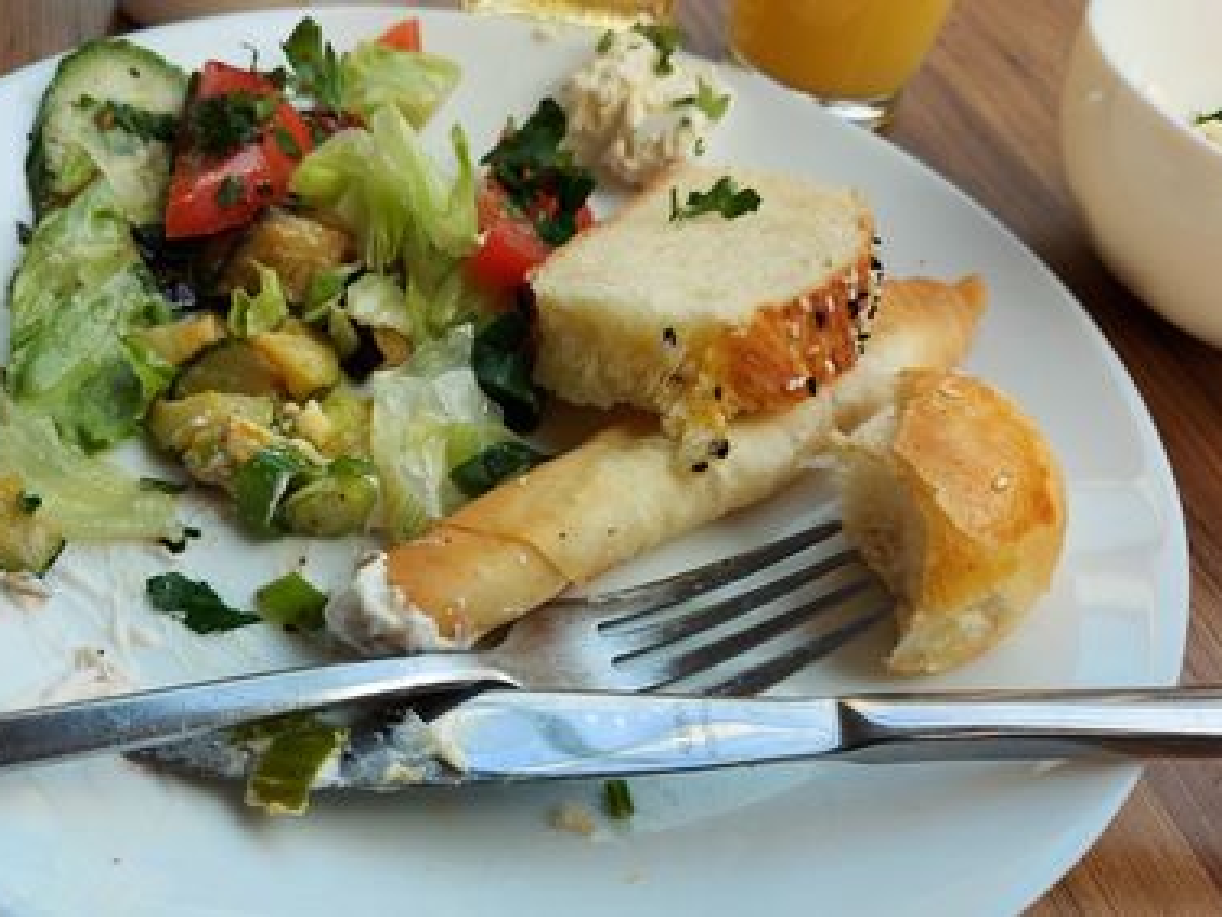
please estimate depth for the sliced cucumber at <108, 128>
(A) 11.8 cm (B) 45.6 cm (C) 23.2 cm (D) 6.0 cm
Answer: (B)
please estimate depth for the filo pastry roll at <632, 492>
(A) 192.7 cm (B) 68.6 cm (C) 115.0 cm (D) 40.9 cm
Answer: (D)
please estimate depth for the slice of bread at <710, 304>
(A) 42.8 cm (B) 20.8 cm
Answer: (A)
